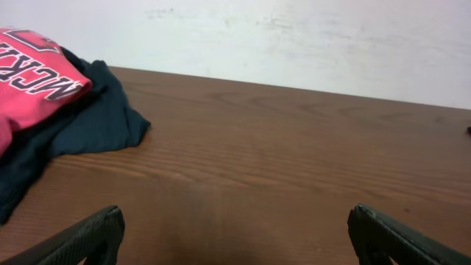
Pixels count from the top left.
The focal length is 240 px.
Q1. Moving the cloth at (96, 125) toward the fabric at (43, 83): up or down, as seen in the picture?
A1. Up.

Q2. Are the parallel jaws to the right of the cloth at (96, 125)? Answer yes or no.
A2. Yes.

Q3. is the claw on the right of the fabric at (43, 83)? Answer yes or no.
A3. Yes.

